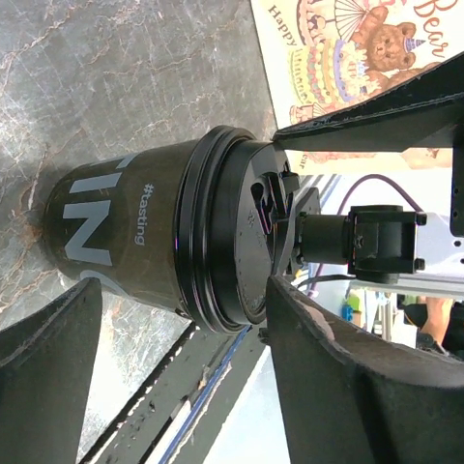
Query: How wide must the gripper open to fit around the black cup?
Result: about 6.9 cm
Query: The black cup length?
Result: about 11.4 cm
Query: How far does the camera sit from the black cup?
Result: about 14.7 cm
